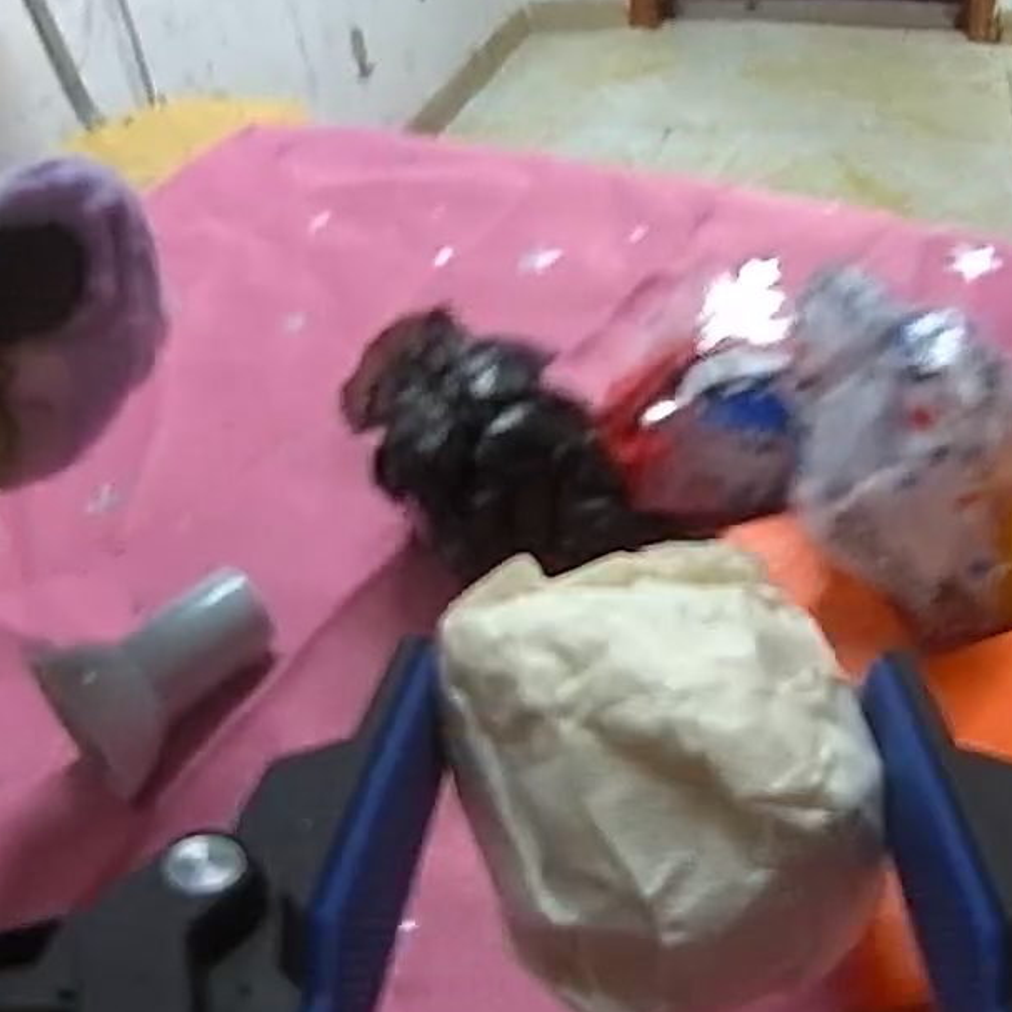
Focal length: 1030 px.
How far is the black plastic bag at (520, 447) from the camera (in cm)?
20.4
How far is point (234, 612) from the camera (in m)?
0.190
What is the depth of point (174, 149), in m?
0.894
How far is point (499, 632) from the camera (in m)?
0.109
